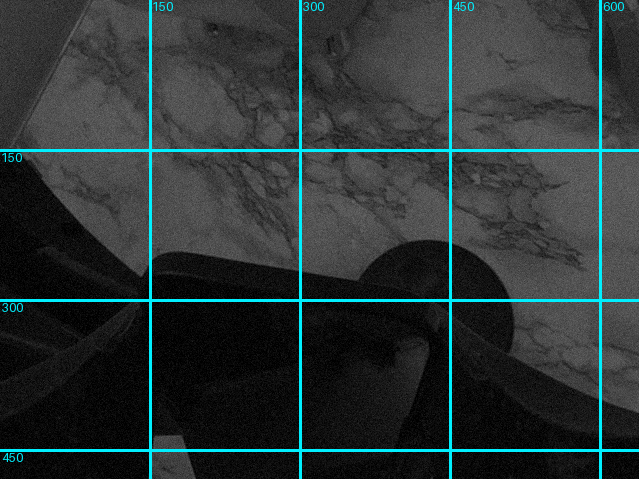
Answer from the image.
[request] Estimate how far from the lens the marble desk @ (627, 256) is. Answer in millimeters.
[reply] 320 millimeters
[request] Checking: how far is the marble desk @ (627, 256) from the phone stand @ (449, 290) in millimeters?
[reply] 110 millimeters
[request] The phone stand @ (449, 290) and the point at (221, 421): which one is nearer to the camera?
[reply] the point at (221, 421)
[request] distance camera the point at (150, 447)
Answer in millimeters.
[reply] 126 millimeters
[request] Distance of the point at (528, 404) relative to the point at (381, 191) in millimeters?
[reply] 321 millimeters
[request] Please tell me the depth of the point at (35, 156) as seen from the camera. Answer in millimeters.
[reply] 549 millimeters
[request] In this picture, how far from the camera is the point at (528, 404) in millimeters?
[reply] 75 millimeters
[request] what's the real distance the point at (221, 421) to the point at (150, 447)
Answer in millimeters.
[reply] 26 millimeters
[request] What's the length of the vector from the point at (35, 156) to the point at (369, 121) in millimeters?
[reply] 373 millimeters
